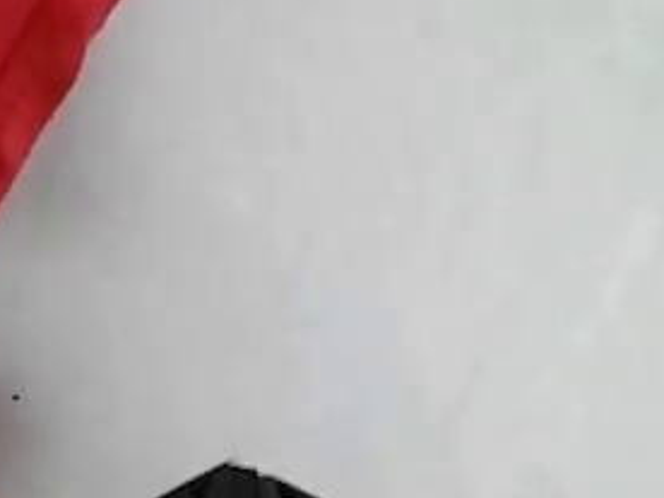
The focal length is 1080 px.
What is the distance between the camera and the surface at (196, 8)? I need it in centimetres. About 14.3 centimeters.
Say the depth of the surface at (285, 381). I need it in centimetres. About 16.0 centimeters.
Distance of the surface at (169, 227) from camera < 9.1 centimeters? Nope.
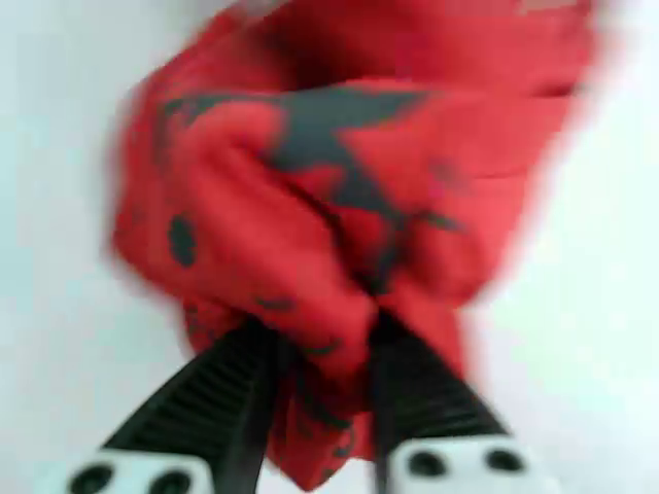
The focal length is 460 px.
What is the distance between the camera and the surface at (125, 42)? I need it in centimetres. About 16.2 centimeters.
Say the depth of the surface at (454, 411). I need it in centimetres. About 8.8 centimeters.
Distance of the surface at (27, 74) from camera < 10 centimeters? Nope.
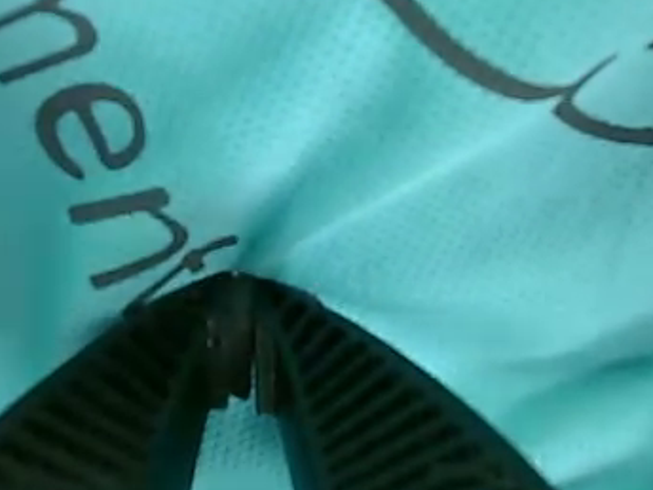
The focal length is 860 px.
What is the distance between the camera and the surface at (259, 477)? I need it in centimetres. About 14.6 centimeters.
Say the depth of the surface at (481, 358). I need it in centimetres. About 14.4 centimeters.
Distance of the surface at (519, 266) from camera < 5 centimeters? Nope.
